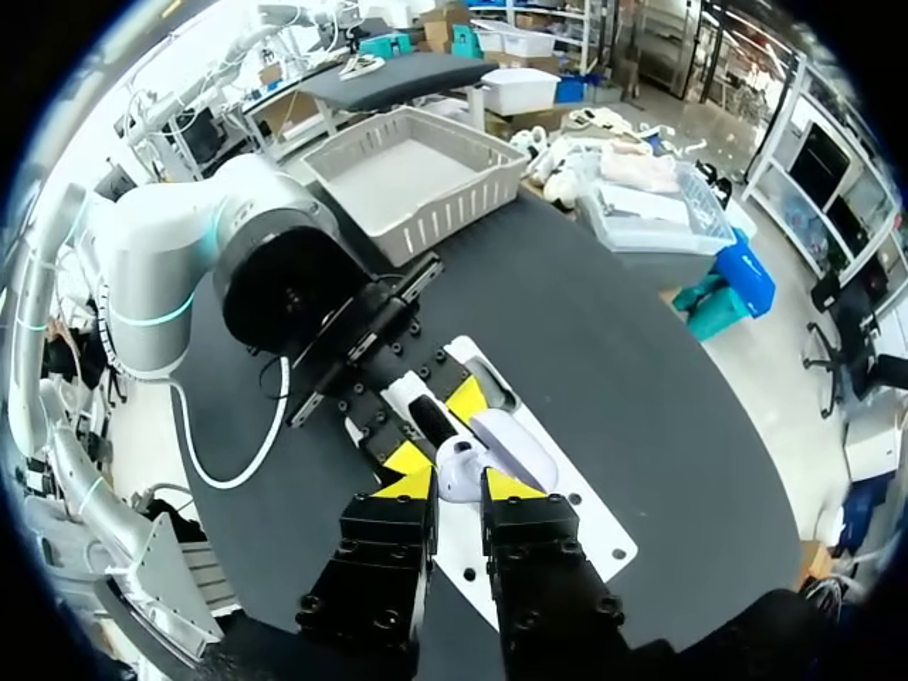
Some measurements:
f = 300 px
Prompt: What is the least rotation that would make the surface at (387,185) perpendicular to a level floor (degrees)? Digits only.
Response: 89

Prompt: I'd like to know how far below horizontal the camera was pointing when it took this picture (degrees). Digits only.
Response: 64

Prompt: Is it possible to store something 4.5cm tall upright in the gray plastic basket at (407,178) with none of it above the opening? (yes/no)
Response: Yes.

